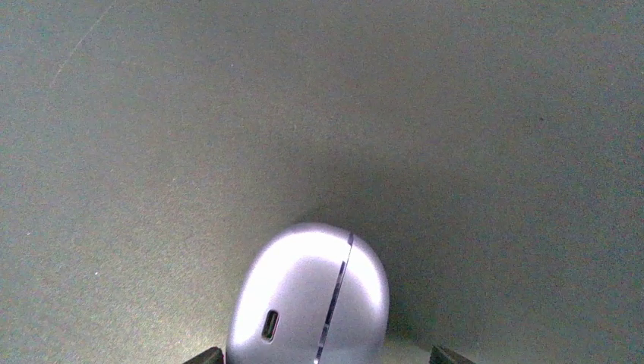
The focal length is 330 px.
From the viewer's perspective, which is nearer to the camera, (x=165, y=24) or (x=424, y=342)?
(x=424, y=342)

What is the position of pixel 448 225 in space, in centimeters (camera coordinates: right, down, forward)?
(4.7, 1.5, 11.8)

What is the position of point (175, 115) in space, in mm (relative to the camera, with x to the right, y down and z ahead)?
(-58, -27, 132)

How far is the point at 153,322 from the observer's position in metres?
0.125

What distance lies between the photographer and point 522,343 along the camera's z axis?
0.113 m

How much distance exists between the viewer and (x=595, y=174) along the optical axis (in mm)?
115

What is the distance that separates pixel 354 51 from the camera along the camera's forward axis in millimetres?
127

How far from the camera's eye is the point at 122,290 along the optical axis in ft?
0.419

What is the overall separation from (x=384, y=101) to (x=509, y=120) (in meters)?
0.046

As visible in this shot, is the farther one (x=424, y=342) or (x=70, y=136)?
(x=70, y=136)

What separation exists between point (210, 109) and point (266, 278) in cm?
7.1

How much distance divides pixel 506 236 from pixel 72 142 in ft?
0.571

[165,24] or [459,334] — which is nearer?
[459,334]

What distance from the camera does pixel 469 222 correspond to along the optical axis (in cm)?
11.8

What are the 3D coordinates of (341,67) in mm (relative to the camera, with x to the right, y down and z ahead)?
(9, -45, 127)

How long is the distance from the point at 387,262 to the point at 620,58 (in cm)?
11.2

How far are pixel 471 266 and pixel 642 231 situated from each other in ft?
0.192

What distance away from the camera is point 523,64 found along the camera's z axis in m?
0.121

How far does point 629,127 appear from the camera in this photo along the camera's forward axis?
115mm

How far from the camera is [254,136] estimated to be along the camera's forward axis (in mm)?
128

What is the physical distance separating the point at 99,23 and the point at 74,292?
113 millimetres
